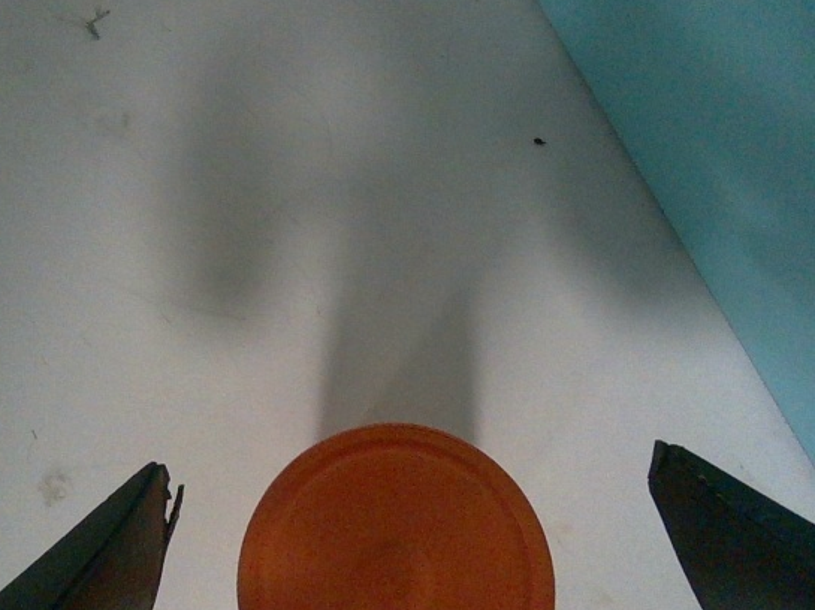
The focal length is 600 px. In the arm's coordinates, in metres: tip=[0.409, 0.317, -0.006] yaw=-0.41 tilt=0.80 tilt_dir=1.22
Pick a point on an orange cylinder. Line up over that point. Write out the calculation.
Orange cylinder: at (398, 561)
Spot straight below the gripper: (384, 467)
Error right in the image ≈ 0.002 m
Error up in the image ≈ -0.014 m
Image right, in the arm's axes = (cos(yaw), sin(yaw)) = (cos(-0.41), sin(-0.41)) = (0.917, -0.399)
Image up, in the arm's axes = (-sin(yaw), cos(yaw)) = (0.399, 0.917)
Move = error right × image right + error up × image up = 0.002 × (0.917, -0.399) + (-0.014) × (0.399, 0.917) = (-0.004, -0.014) m
Goal = tip + move = (0.409, 0.317) + (-0.004, -0.014) = (0.405, 0.303) m
Length of the move = √((-0.004)² + (-0.014)²) = 0.015 m
Lined up to begin with (within 0.02 m)? 0.015 < 0.02, so yes
